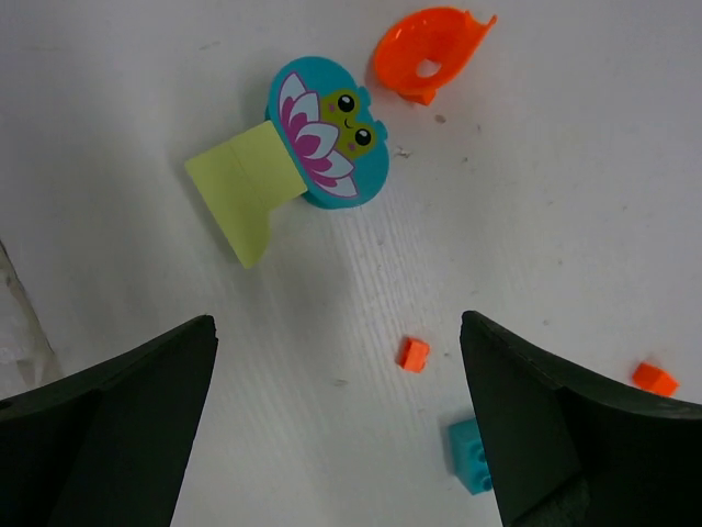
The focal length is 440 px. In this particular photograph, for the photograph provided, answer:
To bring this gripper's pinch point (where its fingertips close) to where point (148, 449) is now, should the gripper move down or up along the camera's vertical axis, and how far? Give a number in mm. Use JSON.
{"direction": "down", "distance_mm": 23}

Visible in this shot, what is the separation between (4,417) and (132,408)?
2.7 centimetres

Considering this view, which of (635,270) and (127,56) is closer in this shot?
(127,56)

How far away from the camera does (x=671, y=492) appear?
2.17 inches

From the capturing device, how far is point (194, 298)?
19.9cm

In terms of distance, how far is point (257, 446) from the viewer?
214 millimetres

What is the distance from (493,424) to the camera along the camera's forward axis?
4.52 inches

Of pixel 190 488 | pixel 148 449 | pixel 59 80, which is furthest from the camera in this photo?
pixel 190 488

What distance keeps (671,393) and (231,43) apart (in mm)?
309

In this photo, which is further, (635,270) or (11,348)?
(635,270)

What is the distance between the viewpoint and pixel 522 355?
0.101 m

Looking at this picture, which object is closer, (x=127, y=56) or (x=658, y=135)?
(x=127, y=56)

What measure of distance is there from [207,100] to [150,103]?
0.078 ft

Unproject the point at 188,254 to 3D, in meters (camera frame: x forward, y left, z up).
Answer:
(0.197, 0.075, 0.006)

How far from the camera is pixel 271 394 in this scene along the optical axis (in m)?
0.213

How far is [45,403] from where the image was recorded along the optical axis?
0.076 m

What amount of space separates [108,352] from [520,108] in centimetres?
23.6

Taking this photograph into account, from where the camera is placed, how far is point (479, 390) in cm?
12.7

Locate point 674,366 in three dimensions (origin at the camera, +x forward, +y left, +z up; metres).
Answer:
(0.276, -0.206, -0.064)

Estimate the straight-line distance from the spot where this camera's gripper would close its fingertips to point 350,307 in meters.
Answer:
0.069

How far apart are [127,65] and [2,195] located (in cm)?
7.5

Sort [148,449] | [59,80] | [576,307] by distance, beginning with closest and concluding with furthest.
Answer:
[148,449]
[59,80]
[576,307]

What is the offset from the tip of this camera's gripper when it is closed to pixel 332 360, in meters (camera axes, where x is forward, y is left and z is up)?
(0.070, 0.005, -0.028)

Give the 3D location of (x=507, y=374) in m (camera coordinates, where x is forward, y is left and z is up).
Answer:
(0.103, -0.037, -0.026)

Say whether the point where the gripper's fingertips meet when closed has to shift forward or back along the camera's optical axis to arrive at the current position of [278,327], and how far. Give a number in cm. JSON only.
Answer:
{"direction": "forward", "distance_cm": 6.1}

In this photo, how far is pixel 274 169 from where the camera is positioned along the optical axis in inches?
6.77

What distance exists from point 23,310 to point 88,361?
0.034m
